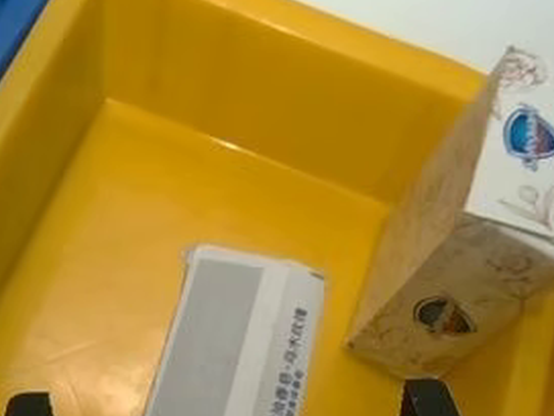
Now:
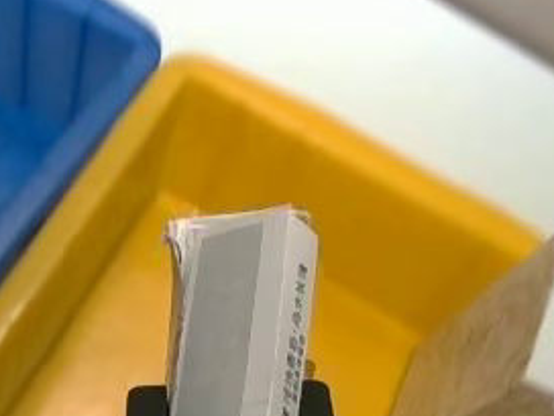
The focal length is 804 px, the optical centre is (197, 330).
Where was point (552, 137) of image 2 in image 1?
out of view
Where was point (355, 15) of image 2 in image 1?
out of view
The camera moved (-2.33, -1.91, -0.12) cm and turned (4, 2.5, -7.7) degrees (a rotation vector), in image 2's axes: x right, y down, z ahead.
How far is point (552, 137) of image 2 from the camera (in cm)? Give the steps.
Same point in image 1: out of view, so can't triangulate
Depth: about 38.0 cm
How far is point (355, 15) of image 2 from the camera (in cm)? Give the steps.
Same point in image 1: out of view, so can't triangulate
Depth: about 38.1 cm
